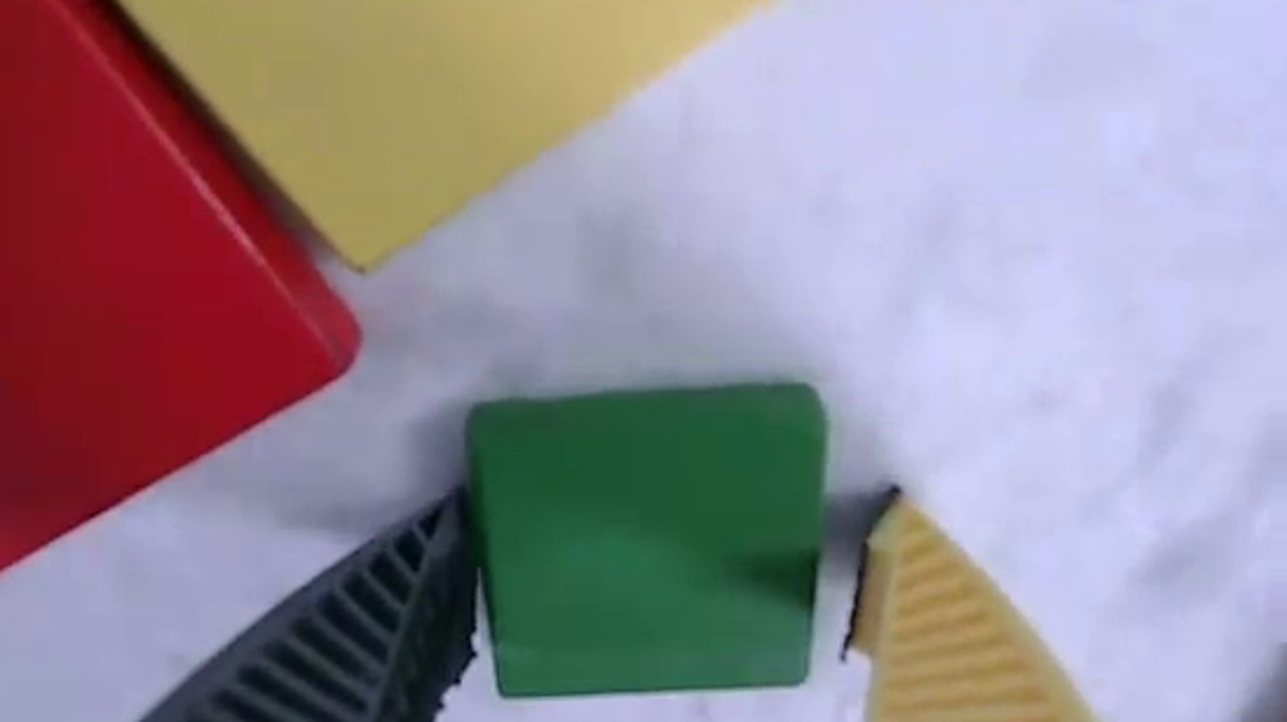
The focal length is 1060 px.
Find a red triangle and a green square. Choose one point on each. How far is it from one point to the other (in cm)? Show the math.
Red triangle: at (22, 249), depth ≈ 9.4 cm
Green square: at (645, 535), depth ≈ 10.9 cm
Offset in the image plane ≈ 6.3 cm
Depth offset = 10.9 − 9.4 = 1.5 cm
Straight-line distance = √(offset in the image plane² + depth offset²) = √(6.3² + 1.5²) = 6.5 cm
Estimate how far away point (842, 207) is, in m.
0.101
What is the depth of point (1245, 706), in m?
0.131
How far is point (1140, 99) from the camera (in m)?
0.095
